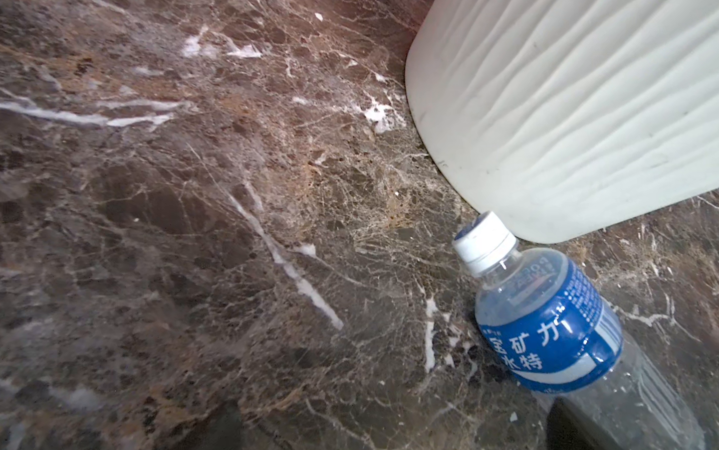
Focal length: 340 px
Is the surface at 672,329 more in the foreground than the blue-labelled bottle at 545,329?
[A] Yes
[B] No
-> B
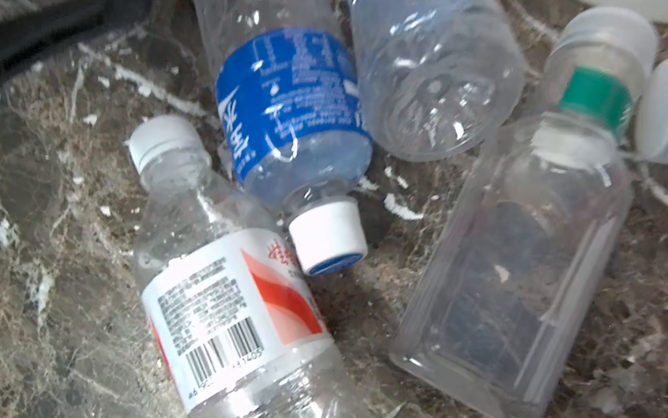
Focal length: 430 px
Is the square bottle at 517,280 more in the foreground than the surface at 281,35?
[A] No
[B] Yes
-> B
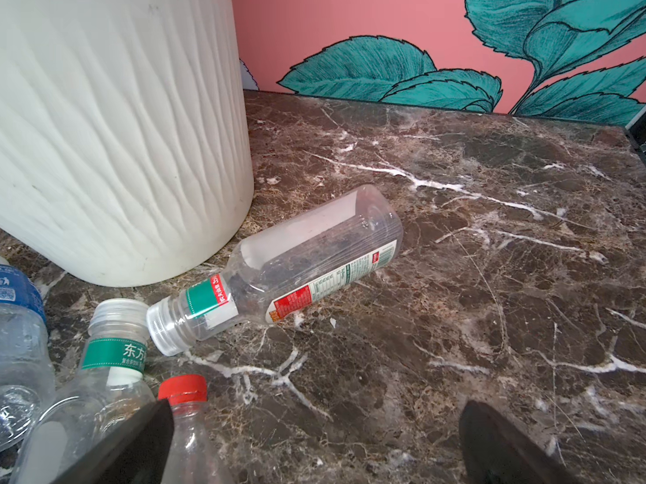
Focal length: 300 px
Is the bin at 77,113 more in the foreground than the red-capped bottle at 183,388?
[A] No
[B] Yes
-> B
